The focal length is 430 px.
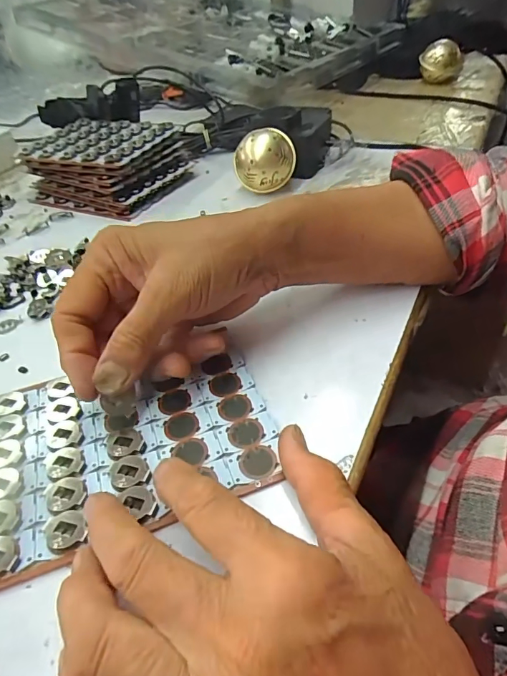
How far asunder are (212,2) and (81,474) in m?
0.975

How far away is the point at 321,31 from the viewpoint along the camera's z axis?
68.2 centimetres

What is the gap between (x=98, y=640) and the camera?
130 millimetres

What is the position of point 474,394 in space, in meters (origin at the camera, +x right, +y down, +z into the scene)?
(0.586, 0.149, 1.135)

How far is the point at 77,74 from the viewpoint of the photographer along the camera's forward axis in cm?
88.9

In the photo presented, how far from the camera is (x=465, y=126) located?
51.7 centimetres

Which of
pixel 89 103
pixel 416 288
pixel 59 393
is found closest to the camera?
pixel 59 393

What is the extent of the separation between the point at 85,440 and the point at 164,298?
8.9 centimetres

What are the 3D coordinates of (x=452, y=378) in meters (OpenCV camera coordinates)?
(0.525, 0.106, 1.125)

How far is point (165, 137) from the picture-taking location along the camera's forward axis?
44.7cm

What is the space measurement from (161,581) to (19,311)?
0.834 ft

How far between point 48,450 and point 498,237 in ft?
0.943

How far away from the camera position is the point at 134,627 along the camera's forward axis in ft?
0.441

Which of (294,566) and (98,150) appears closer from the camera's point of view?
(294,566)

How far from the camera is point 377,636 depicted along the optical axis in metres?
0.130

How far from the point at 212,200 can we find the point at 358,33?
1.553ft

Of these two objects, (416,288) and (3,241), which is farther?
(3,241)

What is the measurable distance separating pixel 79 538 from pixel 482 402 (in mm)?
348

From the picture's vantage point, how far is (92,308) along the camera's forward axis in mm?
229

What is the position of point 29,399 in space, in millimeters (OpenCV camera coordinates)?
(-131, 36, 250)

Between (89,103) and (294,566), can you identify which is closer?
(294,566)

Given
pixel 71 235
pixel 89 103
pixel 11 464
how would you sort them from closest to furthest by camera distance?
pixel 11 464 < pixel 71 235 < pixel 89 103

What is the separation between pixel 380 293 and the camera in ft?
0.985
